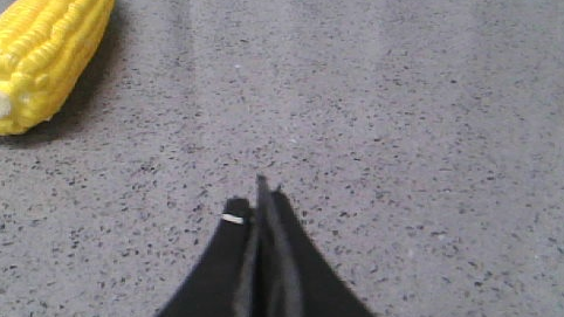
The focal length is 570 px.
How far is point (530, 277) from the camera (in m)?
0.195
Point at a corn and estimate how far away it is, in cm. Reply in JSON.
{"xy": [34, 47], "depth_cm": 26.4}
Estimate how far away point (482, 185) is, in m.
0.237
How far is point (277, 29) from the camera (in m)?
0.378
